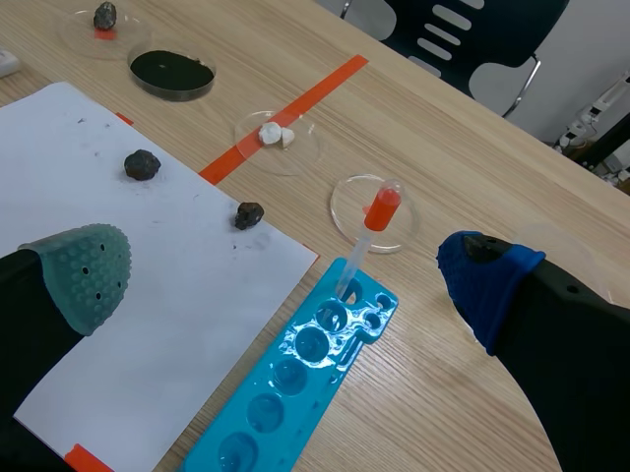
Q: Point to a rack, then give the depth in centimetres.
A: (258, 418), 19.7 cm
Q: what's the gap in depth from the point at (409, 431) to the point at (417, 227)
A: About 11.1 cm.
